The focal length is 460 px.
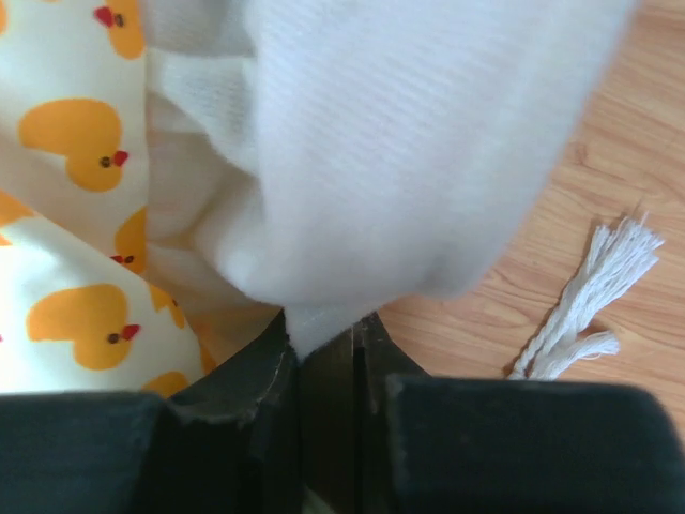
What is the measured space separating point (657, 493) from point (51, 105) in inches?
6.71

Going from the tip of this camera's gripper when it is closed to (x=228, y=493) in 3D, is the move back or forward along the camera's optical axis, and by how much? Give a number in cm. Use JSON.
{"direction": "back", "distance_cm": 8.8}

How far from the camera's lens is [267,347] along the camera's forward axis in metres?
0.103

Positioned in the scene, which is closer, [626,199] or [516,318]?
[626,199]

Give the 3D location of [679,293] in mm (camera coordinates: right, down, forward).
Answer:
(156, 17, 207)

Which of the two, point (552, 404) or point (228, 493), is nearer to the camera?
point (552, 404)

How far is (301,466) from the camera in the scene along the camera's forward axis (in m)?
0.124

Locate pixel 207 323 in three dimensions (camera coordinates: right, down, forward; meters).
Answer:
(-0.051, 0.025, 0.176)

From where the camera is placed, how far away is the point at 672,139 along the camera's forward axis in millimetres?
187

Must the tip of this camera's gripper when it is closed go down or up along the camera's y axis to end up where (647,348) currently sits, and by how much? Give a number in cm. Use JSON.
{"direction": "down", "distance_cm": 2.7}

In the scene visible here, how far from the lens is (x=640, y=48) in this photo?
0.178 meters

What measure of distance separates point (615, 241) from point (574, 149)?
4.6 centimetres

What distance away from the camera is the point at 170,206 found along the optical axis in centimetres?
16.3

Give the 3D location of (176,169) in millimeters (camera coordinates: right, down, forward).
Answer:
(-58, -30, 160)

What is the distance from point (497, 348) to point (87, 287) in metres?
0.182

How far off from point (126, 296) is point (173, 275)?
31 millimetres

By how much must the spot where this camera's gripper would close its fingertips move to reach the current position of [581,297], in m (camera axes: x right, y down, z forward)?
(0.114, 0.001, 0.060)

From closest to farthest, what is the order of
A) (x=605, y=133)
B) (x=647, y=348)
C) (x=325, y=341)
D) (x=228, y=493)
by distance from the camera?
1. (x=228, y=493)
2. (x=325, y=341)
3. (x=605, y=133)
4. (x=647, y=348)

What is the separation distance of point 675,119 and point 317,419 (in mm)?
186

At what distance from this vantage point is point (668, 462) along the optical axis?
1.20 inches

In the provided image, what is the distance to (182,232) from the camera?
0.543 feet

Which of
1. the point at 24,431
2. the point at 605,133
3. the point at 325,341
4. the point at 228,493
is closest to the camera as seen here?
the point at 24,431

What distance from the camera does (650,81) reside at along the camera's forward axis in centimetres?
18.1

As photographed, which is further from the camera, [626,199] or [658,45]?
[626,199]

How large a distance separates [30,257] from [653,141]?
0.757 feet

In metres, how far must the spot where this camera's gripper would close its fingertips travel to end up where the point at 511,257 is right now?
0.104

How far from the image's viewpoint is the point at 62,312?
5.18 inches
